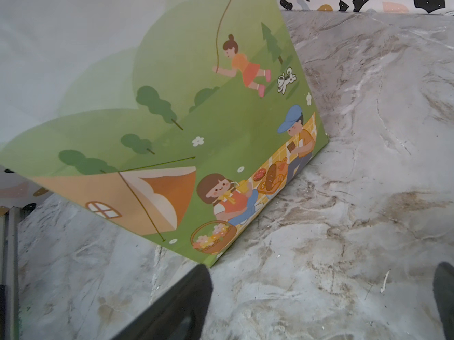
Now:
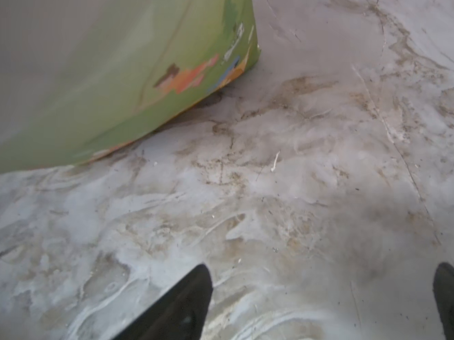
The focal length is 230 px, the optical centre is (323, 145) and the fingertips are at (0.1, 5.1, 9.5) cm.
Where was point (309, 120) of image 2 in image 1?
[421, 242]
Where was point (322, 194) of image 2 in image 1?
[438, 338]
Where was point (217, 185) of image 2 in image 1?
[328, 293]
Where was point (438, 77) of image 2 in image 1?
out of view
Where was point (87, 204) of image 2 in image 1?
[226, 282]
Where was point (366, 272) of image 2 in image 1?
out of view
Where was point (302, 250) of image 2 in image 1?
out of view
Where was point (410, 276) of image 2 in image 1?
out of view
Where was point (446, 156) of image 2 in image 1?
out of view
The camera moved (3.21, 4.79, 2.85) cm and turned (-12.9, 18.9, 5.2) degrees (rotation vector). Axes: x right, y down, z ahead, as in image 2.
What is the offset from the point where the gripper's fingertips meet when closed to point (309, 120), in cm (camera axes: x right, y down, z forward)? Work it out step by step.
In image 1: (421, 242)
Lens distortion: small, but non-square pixels can throw off triangulation
Depth by eye: about 21.3 cm
Right of the camera: about -1.2 cm
Down from the camera: about -2.1 cm
Offset = (right, down, depth) - fingertips = (-1.2, -2.1, 21.3) - (0.1, 5.1, 9.5) = (-1.3, -7.2, 11.8) cm
If I closed now, would that point be between the fingertips? no
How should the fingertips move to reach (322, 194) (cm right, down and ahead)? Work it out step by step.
In image 1: (438, 338)
Lens distortion: small, but non-square pixels can throw off triangulation
Depth by eye: about 18.8 cm
Right of the camera: about 0.0 cm
Down from the camera: about 3.7 cm
Offset = (right, down, depth) - fingertips = (0.0, 3.7, 18.8) - (0.1, 5.1, 9.5) = (-0.1, -1.4, 9.3) cm
If I closed now, would that point be between the fingertips? no
